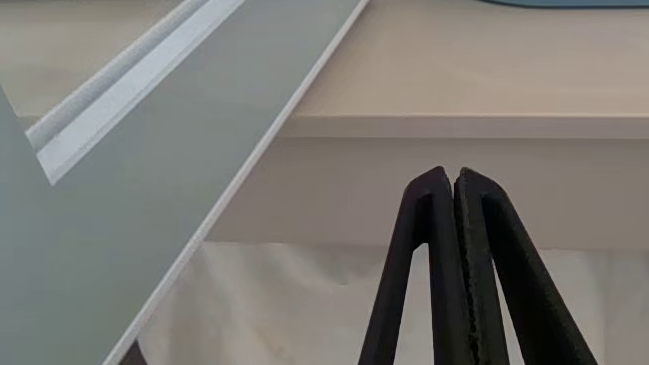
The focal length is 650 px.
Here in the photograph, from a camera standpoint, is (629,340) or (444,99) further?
(629,340)

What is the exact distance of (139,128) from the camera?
21.1cm

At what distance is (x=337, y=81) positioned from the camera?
377 millimetres

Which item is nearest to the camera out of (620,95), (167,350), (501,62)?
(620,95)

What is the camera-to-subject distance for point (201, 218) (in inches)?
9.53

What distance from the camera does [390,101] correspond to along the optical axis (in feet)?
1.159

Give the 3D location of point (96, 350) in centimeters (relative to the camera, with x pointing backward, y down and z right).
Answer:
(-19.1, 4.8, -6.4)

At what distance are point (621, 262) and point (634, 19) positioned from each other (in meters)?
0.219

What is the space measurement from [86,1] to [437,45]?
0.262m

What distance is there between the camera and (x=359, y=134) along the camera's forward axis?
353 mm

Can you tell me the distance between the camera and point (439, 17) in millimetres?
429

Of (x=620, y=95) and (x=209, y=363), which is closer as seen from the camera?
(x=620, y=95)

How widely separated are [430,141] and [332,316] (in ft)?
0.973

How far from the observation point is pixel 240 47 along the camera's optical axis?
274mm

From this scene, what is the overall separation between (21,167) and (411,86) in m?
0.237

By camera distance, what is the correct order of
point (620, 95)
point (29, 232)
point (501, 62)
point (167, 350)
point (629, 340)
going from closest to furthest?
point (29, 232)
point (620, 95)
point (501, 62)
point (629, 340)
point (167, 350)

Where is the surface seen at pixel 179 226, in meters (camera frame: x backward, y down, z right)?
(-0.230, 0.015, -0.049)

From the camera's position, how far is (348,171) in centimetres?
37.2

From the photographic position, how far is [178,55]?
233 mm

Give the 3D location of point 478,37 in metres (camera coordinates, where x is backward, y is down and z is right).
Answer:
(-0.403, -0.090, 0.096)

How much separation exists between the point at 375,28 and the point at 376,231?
0.131 meters

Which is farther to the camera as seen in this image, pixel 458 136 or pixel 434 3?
pixel 434 3

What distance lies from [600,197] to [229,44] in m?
0.222
